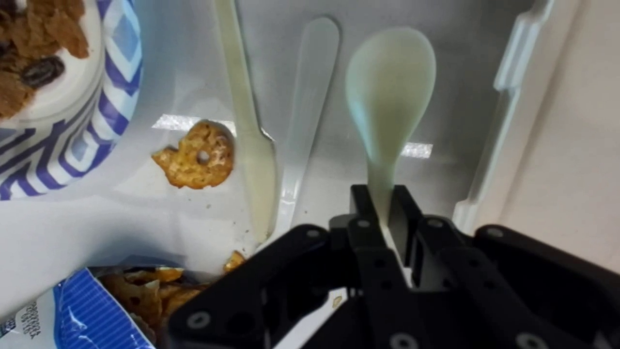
Q1. Okay, the spot at pixel (134, 211) versus the bare spoon at (392, 77): which one's closer to the camera?
A1. The bare spoon at (392, 77).

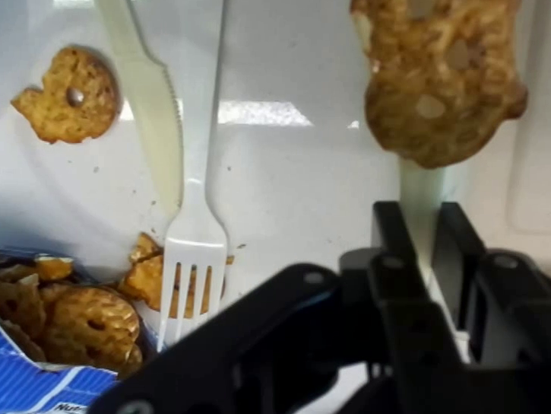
Q2. Okay, the white spoon at (422, 187) versus the food pack at (5, 368): which one's closer to the camera?
A2. The white spoon.

